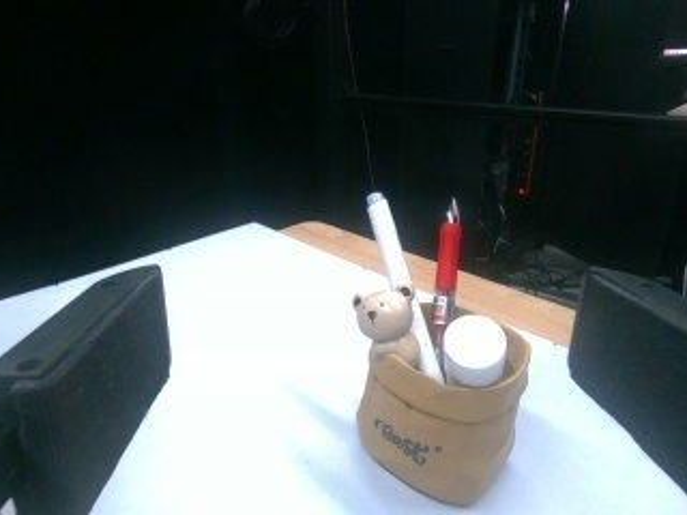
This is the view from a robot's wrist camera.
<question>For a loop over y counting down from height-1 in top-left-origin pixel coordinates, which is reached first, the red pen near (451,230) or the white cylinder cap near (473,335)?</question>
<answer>The white cylinder cap.</answer>
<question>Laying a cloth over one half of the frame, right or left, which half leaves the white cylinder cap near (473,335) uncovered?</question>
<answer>Left.</answer>
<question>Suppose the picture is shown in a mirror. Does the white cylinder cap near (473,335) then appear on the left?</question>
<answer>Yes.</answer>
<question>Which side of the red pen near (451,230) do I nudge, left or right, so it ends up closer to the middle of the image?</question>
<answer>Right.</answer>
